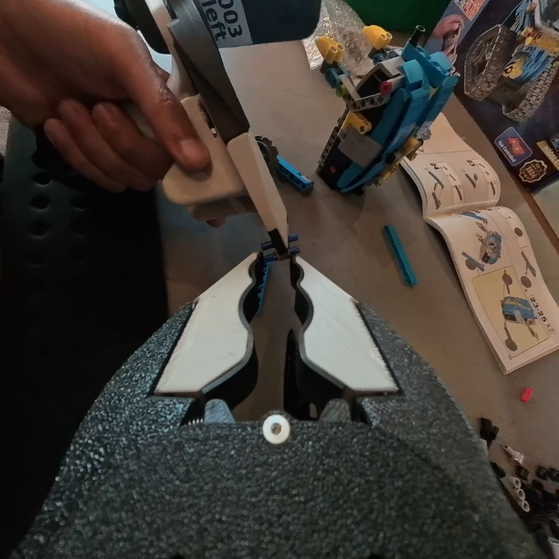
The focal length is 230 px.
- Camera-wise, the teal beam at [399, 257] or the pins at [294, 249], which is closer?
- The pins
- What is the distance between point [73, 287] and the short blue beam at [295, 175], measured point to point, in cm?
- Approximately 21.0 cm
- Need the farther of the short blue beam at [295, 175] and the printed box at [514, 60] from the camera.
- The printed box
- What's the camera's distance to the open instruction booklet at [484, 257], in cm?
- Approximately 27.3 cm
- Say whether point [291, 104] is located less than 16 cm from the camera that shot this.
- No
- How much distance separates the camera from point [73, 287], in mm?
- Approximately 158 mm
